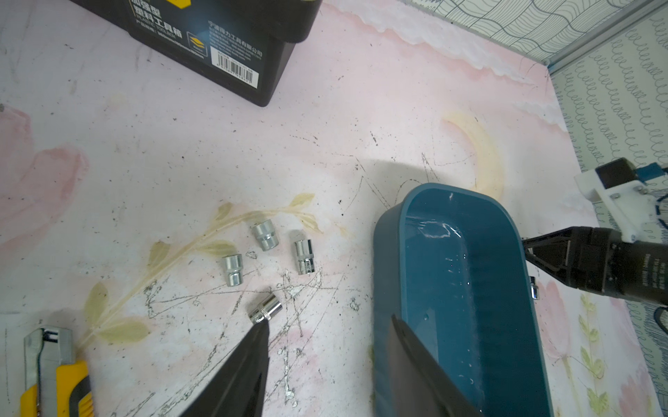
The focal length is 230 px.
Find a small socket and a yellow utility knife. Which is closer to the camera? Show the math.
Small socket: pixel (263, 230), depth ≈ 20.6 cm
Yellow utility knife: pixel (56, 395), depth ≈ 13.7 cm
Comparison: 13.7 < 20.6
Closer to the camera: yellow utility knife
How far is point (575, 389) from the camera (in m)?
0.331
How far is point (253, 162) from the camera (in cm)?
23.4
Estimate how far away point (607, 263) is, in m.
0.244
